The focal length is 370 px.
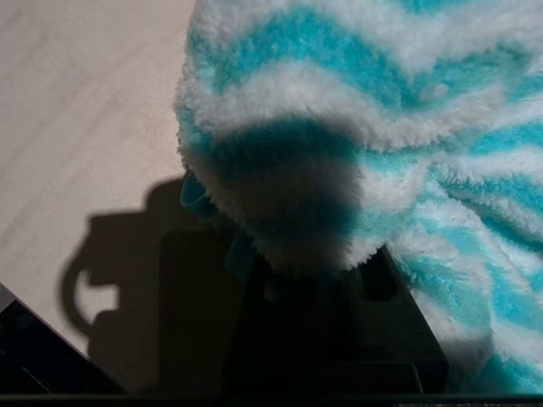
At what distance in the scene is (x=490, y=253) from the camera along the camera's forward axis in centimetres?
11.0

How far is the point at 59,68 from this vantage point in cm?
14.3

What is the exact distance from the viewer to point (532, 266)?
117 mm

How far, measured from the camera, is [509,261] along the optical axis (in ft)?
0.368

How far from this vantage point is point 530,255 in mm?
117
